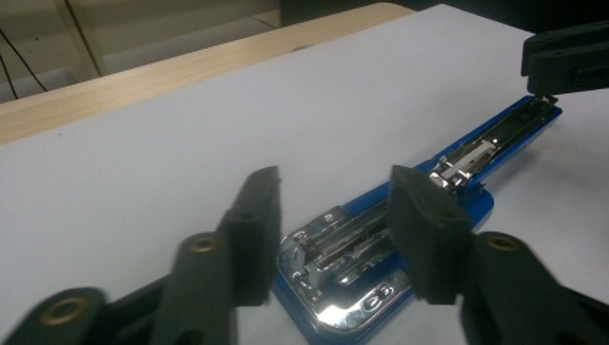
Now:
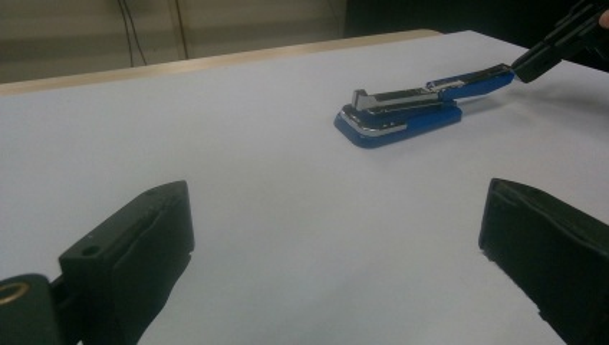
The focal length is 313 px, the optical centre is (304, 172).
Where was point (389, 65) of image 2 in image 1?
[351, 86]
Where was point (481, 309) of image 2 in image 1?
out of view
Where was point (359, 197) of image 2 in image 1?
out of view
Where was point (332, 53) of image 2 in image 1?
[259, 73]
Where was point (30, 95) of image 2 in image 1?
out of view
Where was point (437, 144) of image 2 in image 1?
hidden
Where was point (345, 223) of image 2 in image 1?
out of view
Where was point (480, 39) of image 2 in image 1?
[462, 19]
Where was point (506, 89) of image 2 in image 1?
hidden
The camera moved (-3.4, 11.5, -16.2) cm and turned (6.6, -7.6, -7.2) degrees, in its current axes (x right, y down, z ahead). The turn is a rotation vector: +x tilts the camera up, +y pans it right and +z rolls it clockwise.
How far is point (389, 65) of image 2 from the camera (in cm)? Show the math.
Match in image 1: (351, 86)
Lens distortion: small
With the camera's turn undone = (351, 86) rotated by (-6.6, 7.6, 7.2) degrees = (401, 131)
Disparity in y = 131 - 65 = 66 px
Pixels from centre = 131 - 172 = -41 px
Depth = (focal length × move down - pixels from centre × move ahead) / disparity = (313 × 11.5 - (-41) × (-16.2)) / 66 = (3599.5 - 664.2) / 66 = 2935.3 / 66 = 44.5 cm
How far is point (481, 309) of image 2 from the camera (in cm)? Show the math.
Match in image 1: out of view, so can't triangulate
Depth ≈ 16.8 cm
